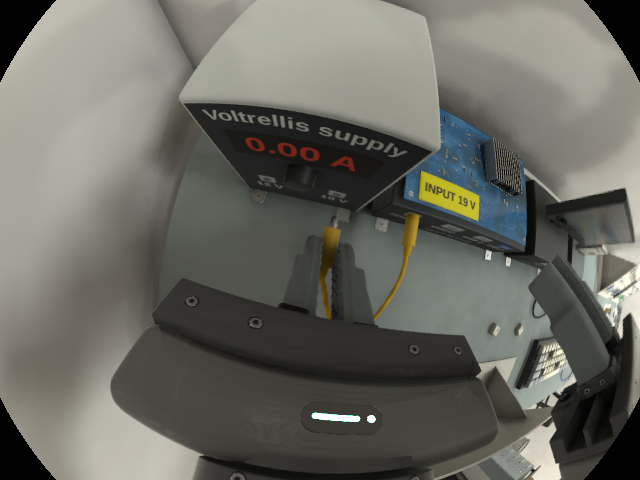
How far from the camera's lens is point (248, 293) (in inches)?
8.26

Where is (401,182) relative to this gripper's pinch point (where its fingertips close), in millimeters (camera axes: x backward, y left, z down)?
(-16, -63, -57)

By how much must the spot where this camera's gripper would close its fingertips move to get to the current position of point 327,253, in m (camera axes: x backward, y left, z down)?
(0.005, 0.000, 0.001)

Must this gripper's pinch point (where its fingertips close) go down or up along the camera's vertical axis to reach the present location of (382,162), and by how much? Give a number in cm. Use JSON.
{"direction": "up", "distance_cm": 4.8}

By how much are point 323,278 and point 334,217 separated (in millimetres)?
44

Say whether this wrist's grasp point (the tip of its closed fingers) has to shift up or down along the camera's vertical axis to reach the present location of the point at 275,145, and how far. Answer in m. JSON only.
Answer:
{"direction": "up", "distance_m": 0.060}

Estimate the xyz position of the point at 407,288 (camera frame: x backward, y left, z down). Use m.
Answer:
(-0.223, -0.098, 0.054)

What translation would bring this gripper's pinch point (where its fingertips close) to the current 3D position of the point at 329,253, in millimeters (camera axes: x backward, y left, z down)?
(5, -1, 1)

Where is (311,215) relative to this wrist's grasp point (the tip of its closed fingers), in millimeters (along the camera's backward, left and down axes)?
(-67, 14, -33)

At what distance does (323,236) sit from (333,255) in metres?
0.01

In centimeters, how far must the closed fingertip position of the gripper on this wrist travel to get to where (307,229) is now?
7.1

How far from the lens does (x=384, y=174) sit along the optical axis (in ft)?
0.38

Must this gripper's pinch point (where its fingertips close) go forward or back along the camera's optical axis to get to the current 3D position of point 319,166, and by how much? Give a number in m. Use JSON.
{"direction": "back", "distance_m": 0.026}

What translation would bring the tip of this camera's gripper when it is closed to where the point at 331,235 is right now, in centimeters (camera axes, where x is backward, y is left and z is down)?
(0.4, -0.3, -1.1)

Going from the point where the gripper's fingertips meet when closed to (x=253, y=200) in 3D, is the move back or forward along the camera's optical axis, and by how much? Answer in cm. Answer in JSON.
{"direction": "forward", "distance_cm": 6.1}

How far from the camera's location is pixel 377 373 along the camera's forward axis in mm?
49

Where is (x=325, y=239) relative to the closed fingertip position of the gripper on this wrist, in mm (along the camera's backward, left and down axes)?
(3, 1, -8)

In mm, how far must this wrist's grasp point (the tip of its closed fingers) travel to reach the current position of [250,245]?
98

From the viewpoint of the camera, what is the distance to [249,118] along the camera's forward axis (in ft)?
0.27
